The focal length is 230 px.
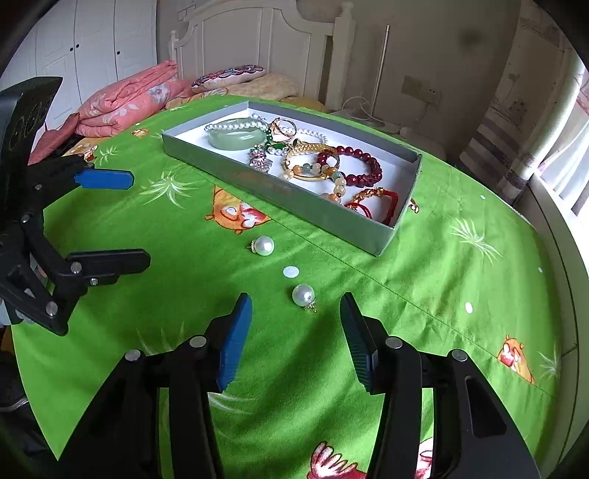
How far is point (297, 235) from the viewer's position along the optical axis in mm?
174

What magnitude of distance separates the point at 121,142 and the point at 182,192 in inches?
10.31

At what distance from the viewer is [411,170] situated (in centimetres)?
24.3

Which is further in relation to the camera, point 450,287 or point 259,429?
point 450,287

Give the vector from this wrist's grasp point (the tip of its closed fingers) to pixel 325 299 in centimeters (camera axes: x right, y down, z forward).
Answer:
(1.8, -0.1, 1.1)

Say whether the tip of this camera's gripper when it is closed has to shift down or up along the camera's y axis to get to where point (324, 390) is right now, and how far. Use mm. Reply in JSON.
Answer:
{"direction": "down", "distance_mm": 43}

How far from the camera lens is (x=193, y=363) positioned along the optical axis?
63mm

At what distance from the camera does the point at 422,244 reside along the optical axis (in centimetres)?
17.8

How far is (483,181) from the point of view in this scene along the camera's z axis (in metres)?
0.49

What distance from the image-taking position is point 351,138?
278 millimetres

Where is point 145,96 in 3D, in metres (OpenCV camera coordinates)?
(-0.761, -0.739, 0.770)

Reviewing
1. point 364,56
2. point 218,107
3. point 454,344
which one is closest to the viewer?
point 454,344

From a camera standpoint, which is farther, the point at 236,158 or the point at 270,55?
the point at 270,55

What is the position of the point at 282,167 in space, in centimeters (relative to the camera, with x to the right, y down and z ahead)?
(-1.5, -8.3, 23.6)

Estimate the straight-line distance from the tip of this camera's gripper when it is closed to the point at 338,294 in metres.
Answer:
0.03

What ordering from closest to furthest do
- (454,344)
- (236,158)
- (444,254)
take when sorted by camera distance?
(454,344) < (444,254) < (236,158)

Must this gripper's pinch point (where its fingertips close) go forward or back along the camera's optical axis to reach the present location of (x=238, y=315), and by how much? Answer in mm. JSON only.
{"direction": "back", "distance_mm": 33}

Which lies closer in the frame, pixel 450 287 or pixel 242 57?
pixel 450 287

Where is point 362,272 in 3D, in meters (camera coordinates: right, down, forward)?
(0.047, 0.020, 0.155)

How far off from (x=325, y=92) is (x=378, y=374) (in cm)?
115.8

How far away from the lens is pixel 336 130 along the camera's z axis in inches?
11.20

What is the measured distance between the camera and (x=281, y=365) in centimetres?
11.2

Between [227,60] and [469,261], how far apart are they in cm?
156.8

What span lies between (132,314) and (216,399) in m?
0.08

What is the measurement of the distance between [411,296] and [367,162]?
175mm

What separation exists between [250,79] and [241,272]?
107.0cm

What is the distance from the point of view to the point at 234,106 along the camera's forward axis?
1.009 ft
